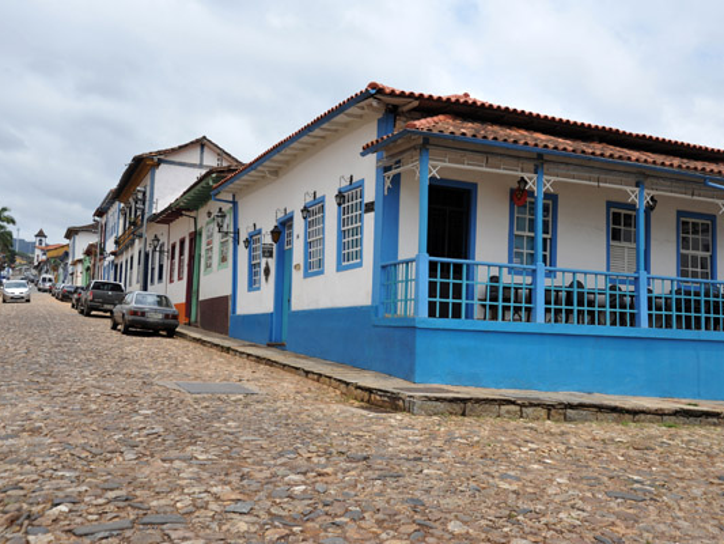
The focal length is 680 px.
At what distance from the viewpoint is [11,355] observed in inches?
464

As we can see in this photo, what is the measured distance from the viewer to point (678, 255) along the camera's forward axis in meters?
12.9

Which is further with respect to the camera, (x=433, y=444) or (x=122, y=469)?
(x=433, y=444)

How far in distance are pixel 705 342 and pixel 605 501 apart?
737 cm

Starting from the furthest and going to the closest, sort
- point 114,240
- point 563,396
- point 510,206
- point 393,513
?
point 114,240 > point 510,206 > point 563,396 > point 393,513

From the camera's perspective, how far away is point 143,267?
98.6 feet

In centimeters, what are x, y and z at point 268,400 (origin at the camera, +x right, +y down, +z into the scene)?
(-116, 159, 839)

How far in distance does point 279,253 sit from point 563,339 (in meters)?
7.43

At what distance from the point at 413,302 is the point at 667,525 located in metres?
5.99

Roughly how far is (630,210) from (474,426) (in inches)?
270

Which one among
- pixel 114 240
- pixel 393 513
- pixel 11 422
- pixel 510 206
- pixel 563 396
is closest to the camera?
pixel 393 513

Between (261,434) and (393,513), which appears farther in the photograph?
(261,434)

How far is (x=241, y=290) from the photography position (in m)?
17.8

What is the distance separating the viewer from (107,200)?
45414 millimetres

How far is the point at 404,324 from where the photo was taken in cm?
988

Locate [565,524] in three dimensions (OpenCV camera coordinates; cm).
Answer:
(125, 155, 417)

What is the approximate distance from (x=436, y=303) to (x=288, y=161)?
6.34m

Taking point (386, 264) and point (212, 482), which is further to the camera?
point (386, 264)

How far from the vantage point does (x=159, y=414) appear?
273 inches

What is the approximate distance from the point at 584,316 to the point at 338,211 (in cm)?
466

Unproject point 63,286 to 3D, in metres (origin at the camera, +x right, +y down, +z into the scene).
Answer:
(-19.62, 0.93, 44.34)

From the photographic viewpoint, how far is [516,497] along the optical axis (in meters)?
4.69

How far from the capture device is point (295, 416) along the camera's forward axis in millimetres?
7301
